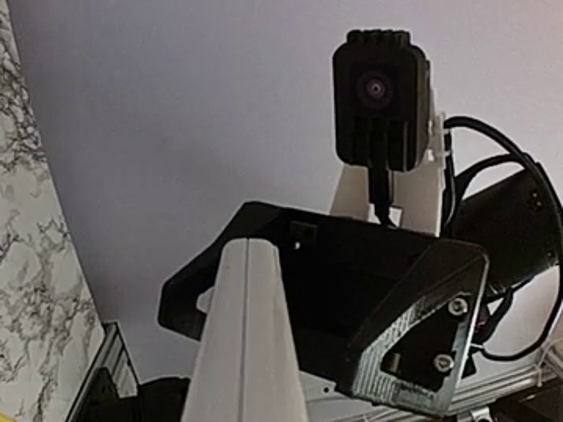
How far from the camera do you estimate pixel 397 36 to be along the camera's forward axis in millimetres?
191

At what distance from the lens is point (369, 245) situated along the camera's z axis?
0.688ft

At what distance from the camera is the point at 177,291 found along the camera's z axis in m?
0.168

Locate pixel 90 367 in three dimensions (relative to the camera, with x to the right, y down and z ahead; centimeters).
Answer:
(-25.5, 21.2, 65.9)

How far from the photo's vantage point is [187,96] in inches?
28.42

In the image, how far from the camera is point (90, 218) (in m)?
0.748

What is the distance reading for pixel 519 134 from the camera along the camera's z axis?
774 millimetres

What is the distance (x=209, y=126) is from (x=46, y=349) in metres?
0.373

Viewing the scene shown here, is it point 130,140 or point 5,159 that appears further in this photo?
point 130,140

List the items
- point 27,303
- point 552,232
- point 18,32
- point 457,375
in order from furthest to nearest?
1. point 18,32
2. point 27,303
3. point 552,232
4. point 457,375

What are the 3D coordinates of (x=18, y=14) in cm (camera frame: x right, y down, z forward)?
(-38.2, -28.7, 67.0)

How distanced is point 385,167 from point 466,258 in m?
0.055

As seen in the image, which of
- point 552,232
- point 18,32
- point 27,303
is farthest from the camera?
point 18,32

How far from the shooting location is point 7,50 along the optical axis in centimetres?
60.7

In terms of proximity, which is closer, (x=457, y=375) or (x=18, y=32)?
(x=457, y=375)

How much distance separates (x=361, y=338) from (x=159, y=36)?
652 mm

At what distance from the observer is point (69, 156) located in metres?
0.724

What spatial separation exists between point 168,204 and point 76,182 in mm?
142

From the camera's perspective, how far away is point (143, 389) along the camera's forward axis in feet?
1.981

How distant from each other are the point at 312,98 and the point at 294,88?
30 mm

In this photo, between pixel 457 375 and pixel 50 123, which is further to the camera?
pixel 50 123

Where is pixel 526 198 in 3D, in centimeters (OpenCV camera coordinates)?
(12.8, -0.6, 25.7)

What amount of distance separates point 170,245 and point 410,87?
62.1 centimetres
